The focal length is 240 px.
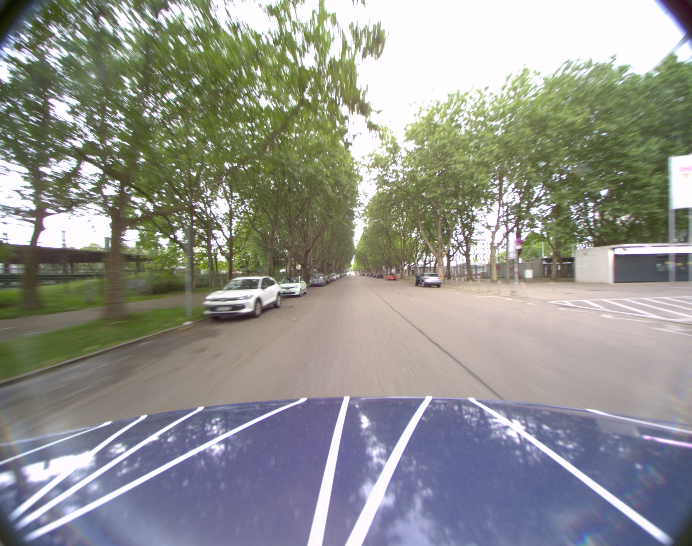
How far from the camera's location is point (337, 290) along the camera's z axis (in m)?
23.4

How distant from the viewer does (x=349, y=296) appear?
17.1 metres

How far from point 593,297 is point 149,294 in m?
30.0

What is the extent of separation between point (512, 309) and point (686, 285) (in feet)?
73.4

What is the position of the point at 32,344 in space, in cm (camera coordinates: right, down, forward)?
(-794, 175, 614)

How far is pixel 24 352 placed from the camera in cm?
550

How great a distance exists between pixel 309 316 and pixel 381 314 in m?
2.88

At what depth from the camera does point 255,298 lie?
924cm

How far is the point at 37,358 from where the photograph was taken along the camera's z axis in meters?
5.36

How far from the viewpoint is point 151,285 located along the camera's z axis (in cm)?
1837

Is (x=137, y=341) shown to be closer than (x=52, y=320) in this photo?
Yes

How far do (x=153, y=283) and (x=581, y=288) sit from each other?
1345 inches

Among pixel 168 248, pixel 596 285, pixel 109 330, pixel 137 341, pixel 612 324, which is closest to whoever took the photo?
pixel 137 341

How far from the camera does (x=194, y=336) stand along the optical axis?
7308 mm

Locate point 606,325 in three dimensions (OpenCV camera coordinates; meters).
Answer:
(8.37, 1.60, 7.86)

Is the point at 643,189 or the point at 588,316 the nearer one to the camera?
the point at 588,316

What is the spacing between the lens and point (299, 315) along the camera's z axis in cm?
1001

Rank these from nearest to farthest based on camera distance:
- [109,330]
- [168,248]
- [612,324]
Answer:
[109,330], [612,324], [168,248]

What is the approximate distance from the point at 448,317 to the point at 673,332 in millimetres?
5971

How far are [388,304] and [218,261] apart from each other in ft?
124

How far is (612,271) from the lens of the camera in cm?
2253

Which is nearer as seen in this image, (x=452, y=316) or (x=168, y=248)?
(x=452, y=316)

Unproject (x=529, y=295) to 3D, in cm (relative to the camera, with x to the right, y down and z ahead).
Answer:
(1264, 136, 1690)
